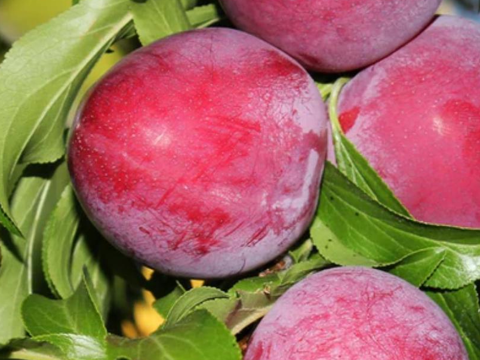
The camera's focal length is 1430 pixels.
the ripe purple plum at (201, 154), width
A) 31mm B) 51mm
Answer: B
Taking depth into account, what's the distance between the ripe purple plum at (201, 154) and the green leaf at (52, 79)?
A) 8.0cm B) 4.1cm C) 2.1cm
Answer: B
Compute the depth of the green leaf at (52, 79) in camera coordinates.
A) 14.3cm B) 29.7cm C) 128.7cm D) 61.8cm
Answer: B
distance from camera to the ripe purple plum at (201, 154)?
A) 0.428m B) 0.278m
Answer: B
